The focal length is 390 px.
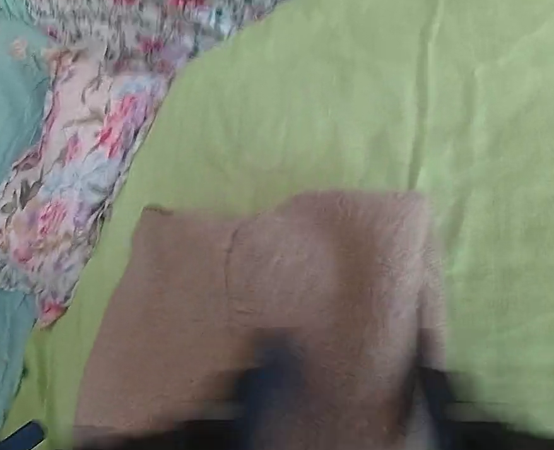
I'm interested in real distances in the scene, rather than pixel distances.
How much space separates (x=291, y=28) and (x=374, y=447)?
34.8 centimetres

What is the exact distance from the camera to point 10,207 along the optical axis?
1.695 feet

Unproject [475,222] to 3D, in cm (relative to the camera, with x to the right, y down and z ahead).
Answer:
(8.3, -0.2, 14.9)

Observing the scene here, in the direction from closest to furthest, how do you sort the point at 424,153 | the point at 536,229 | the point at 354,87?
the point at 536,229
the point at 424,153
the point at 354,87

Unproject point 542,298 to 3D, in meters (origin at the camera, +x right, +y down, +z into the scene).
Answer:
(0.096, 0.026, 0.116)

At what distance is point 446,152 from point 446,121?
0.020 metres

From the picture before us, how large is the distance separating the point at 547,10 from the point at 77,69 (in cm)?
63.6

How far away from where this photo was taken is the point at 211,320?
0.477ft

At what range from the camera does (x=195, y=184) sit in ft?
1.165

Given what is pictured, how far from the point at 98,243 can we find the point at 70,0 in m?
0.381

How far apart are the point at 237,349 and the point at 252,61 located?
312 millimetres

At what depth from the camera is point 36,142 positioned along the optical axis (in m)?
0.552

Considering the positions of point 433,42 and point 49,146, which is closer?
point 433,42

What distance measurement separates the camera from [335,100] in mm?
248

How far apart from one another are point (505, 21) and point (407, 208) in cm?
14.9

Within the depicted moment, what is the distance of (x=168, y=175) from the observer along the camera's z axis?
40.3 centimetres

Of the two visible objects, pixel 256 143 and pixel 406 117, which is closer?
pixel 406 117

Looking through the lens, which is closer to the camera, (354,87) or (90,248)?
(354,87)

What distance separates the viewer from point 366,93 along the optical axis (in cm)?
22.9

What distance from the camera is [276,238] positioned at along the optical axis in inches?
5.71

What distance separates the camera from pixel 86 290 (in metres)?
0.482

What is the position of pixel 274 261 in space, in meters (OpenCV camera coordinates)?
(-0.001, 0.013, 0.140)

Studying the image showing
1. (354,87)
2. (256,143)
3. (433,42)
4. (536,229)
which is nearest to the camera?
(536,229)
